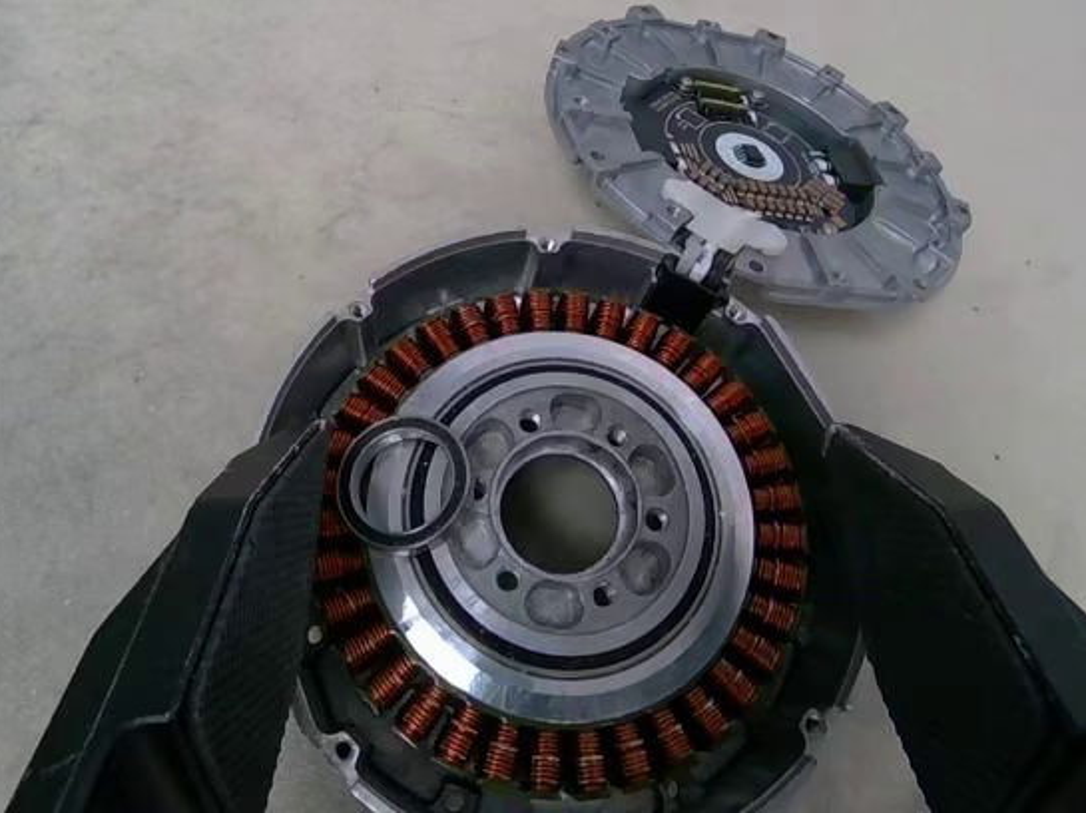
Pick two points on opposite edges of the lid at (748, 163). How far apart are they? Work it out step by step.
Real span ≈ 7.9 cm
Edges: (557, 48), (946, 282)
Span in pixels = √((946 − 557)² + (282 − 48)²) = 454 px
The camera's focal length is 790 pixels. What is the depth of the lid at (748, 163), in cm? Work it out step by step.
Depth = focal length × real span ÷ span in pixels = 790 × 7.9 ÷ 454 = 13.7 cm
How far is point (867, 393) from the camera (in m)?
0.14
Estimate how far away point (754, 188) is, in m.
0.14
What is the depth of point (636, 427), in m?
0.11
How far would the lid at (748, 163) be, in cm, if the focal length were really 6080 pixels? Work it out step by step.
Depth = focal length × real span ÷ span in pixels = 6080 × 7.9 ÷ 454 = 105.8 cm
